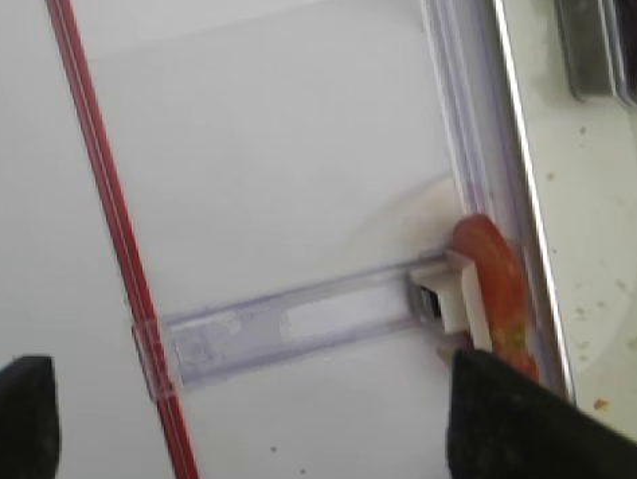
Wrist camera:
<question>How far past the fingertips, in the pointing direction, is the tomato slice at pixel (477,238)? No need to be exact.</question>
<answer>about 14 centimeters</answer>
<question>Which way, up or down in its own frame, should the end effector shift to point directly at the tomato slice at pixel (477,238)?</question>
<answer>down</answer>
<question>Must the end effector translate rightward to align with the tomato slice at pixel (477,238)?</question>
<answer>yes</answer>
